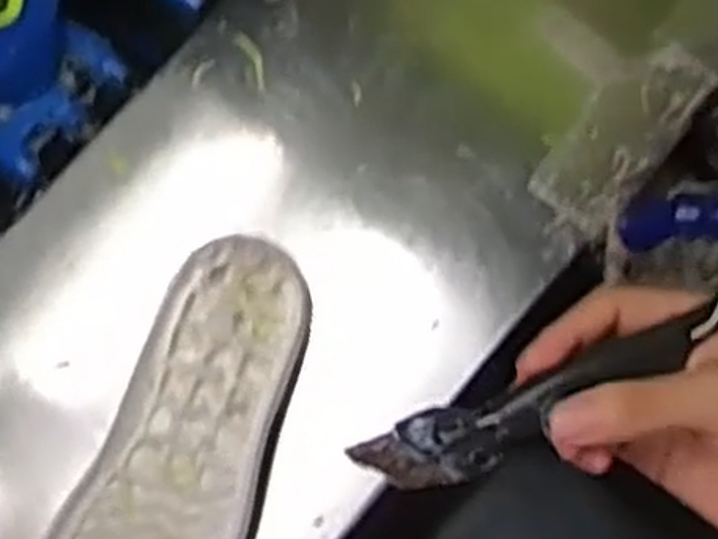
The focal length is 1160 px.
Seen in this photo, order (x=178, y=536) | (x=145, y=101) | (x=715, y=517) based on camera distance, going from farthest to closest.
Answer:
(x=145, y=101), (x=178, y=536), (x=715, y=517)

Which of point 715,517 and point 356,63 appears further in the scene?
point 356,63

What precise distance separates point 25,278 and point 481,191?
0.811ft

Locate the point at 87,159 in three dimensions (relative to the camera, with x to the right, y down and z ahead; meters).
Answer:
(-0.146, -0.059, 0.640)

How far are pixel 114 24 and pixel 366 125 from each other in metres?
0.26

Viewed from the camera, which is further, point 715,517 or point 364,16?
point 364,16

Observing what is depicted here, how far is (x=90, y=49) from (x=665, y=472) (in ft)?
1.40

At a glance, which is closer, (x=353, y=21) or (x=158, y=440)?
(x=158, y=440)

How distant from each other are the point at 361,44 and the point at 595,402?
0.31 metres

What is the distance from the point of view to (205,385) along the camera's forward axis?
59.7 centimetres

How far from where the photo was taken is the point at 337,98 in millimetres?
643

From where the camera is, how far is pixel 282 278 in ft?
1.96

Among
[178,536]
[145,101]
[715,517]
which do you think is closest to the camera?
[715,517]

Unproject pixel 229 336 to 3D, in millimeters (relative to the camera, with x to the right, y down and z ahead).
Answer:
(-65, 34, 592)

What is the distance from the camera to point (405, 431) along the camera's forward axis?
16.33 inches

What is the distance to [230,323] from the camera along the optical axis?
594 millimetres

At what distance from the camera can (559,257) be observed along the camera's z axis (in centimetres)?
62.0

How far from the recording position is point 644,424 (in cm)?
40.1

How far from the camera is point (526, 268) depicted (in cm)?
62.1

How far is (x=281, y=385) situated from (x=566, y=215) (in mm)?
177

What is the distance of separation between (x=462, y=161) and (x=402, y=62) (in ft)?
0.21

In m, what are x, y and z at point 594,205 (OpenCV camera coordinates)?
(0.127, -0.034, 0.621)

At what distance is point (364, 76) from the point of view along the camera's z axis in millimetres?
646
